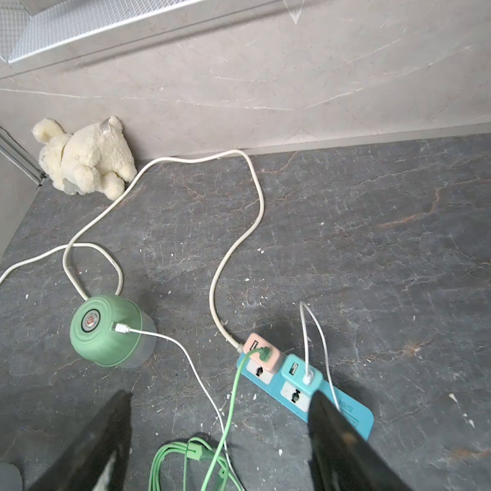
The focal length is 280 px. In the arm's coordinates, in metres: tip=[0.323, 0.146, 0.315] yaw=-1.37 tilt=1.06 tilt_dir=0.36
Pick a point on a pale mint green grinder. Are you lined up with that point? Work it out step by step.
Pale mint green grinder: pixel (112, 348)
Spot straight below the gripper: (290, 428)
Offset right in the image ≈ -0.201 m
Offset up in the image ≈ 0.077 m
Image right, in the arm's axes = (cos(yaw), sin(yaw)) = (cos(-1.37), sin(-1.37)) = (0.199, -0.980)
Image up, in the arm's axes = (-sin(yaw), cos(yaw)) = (0.980, 0.199)
Move = offset right * image right + offset up * image up = -0.201 * (0.199, -0.980) + 0.077 * (0.980, 0.199) = (0.035, 0.212) m
New position = tip + move = (0.323, 0.146) + (0.035, 0.212) = (0.358, 0.358) m
Length of the move = sqrt(0.035^2 + 0.212^2) = 0.215 m
Lined up (within 0.02 m)? 0.215 >= 0.02, so no
